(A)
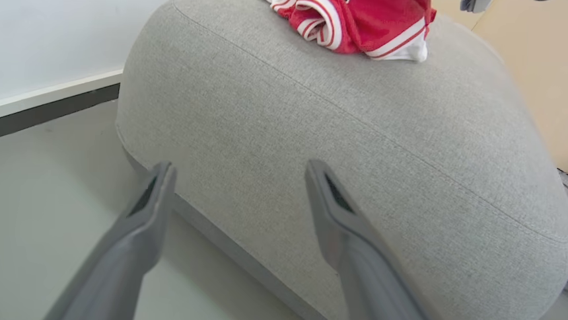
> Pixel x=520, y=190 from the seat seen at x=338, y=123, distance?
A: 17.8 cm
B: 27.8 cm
A
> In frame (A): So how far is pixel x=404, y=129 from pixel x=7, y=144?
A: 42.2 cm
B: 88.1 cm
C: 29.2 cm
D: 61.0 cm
D
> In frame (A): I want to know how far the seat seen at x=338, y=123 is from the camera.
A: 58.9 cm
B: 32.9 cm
B
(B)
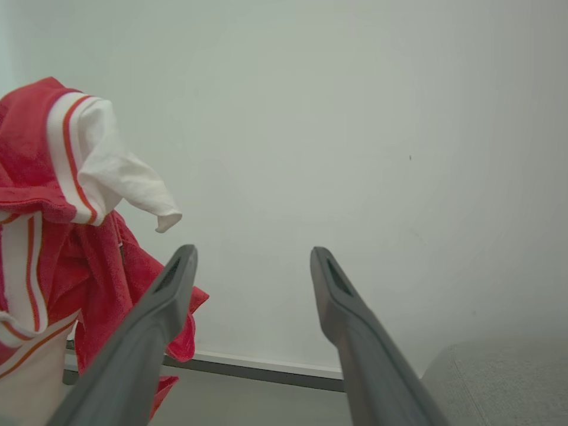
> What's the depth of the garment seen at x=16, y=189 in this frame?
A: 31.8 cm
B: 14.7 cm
B
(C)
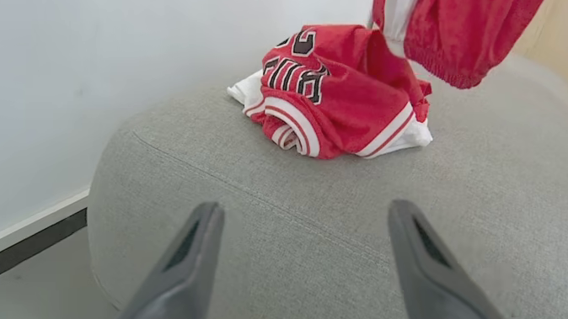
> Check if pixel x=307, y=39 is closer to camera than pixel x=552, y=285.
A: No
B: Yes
A
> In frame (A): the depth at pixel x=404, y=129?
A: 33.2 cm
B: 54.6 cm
A
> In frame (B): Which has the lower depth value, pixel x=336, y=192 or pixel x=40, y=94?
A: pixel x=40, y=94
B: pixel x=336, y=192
A
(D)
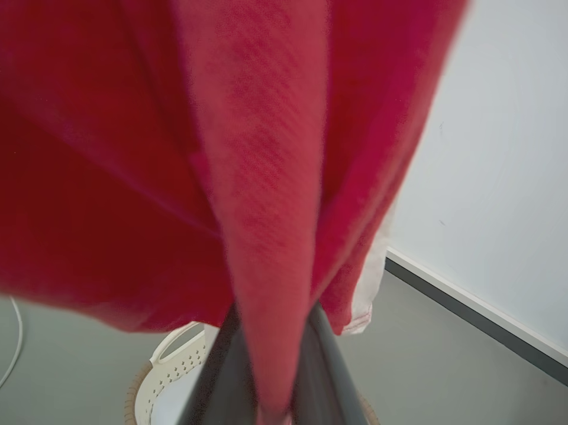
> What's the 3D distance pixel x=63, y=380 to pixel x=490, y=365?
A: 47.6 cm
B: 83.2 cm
B
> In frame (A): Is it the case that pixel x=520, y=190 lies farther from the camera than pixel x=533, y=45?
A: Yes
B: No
B
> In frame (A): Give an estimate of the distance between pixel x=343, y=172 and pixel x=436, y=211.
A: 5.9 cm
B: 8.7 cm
B
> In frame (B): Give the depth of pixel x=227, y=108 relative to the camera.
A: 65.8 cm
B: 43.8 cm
A
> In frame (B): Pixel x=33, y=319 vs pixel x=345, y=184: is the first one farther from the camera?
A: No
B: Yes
A
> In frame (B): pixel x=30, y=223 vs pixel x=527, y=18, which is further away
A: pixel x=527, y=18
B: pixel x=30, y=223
A
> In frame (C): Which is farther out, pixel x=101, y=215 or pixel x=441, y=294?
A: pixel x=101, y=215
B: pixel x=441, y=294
A
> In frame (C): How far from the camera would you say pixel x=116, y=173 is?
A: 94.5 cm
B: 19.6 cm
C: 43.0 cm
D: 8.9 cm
C
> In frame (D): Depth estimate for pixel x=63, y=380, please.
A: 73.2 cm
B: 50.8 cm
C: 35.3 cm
B
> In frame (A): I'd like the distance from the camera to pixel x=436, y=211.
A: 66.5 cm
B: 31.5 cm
B
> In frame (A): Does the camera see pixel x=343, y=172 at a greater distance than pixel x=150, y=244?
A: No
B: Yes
B
